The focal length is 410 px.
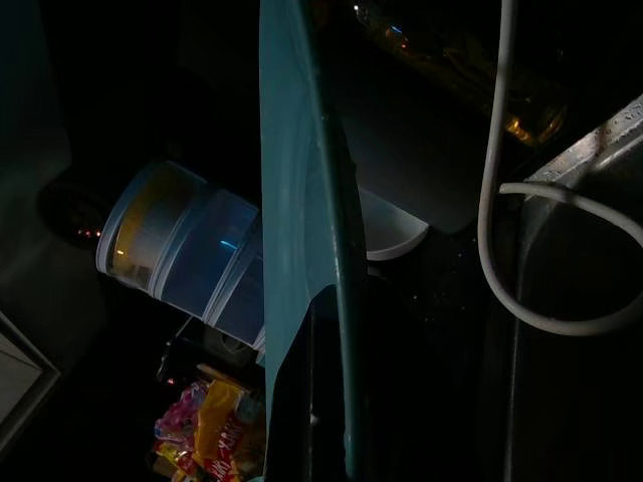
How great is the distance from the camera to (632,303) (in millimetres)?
271

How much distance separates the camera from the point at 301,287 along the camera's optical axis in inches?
6.54

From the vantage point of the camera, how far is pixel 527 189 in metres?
0.376

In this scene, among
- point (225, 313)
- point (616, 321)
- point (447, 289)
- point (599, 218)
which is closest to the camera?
point (616, 321)

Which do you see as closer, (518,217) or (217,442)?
(518,217)

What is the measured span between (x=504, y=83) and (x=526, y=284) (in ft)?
0.577

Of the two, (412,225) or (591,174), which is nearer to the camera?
(591,174)

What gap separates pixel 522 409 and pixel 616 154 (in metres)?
0.229

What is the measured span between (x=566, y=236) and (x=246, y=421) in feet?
1.765

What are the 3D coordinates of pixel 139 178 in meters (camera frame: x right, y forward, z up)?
(-0.313, 0.675, 0.094)

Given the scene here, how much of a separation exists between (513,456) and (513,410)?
0.102 feet

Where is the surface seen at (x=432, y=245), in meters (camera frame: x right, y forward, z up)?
(0.135, 0.503, -0.014)

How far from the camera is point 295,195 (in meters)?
0.175

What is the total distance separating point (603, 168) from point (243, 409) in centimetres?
59.9

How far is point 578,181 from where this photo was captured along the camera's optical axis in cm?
37.0

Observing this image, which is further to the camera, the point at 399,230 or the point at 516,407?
the point at 399,230

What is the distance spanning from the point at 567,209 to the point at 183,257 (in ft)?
1.812

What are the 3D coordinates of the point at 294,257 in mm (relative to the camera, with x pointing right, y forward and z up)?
(-13, 180, -10)

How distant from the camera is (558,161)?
0.371 m

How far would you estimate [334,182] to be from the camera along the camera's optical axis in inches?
2.91

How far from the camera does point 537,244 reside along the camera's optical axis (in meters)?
0.379

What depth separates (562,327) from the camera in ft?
0.933

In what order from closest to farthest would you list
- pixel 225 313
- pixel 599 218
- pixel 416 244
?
pixel 599 218 < pixel 416 244 < pixel 225 313
